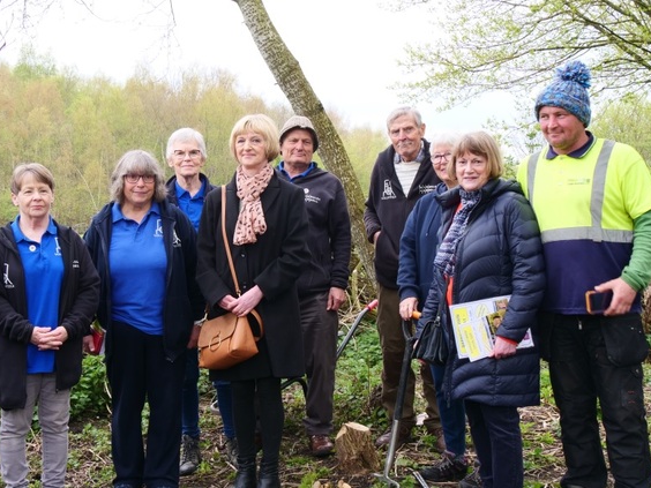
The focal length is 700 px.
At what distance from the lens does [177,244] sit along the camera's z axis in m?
3.91

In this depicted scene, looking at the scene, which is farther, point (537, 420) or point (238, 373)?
point (537, 420)

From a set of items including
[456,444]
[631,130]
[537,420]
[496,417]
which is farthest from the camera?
[631,130]

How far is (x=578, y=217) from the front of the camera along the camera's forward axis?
10.8 feet

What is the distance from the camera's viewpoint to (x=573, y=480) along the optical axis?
11.9 feet

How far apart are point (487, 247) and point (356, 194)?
10.5 feet

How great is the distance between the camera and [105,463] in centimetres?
466

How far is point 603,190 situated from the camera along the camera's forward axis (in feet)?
10.7

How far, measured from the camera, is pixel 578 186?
10.9 feet

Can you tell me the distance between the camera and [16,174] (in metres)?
3.65

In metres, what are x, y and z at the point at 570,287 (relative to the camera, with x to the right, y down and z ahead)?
(1.14, 0.20, 3.30)

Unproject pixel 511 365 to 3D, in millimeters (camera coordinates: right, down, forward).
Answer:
(861, 561, 3271)

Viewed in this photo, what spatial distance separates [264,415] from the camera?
151 inches

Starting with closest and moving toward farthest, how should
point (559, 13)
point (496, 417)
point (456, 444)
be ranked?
point (496, 417) < point (456, 444) < point (559, 13)

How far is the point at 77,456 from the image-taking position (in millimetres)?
4805

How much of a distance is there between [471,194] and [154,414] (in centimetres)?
213

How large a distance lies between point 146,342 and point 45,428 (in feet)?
2.23

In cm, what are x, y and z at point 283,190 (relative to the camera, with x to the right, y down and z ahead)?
(-24, -30, 389)

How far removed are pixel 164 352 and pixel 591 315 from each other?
87.5 inches

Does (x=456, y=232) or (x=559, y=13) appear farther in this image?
(x=559, y=13)

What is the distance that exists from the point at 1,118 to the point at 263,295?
28834 millimetres

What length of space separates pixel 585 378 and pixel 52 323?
2710mm

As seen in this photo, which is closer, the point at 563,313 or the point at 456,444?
the point at 563,313
